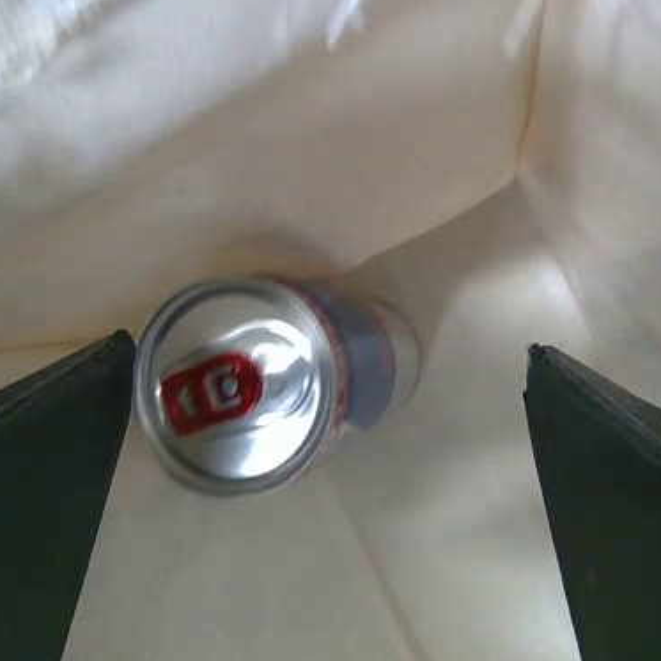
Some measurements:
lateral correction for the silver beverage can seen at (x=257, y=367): left
